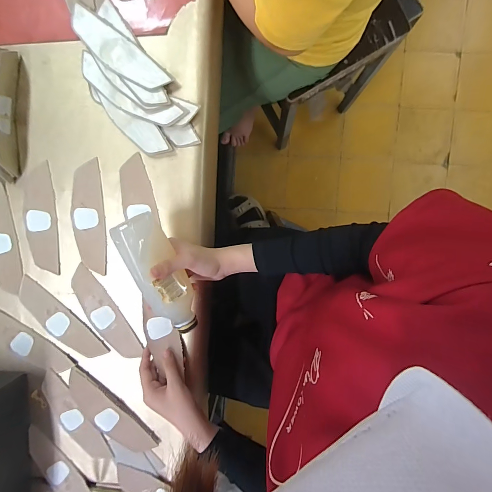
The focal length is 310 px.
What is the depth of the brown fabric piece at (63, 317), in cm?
50.7
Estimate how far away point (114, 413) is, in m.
0.51
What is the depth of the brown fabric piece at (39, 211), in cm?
49.3
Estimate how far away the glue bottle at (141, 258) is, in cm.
40.4
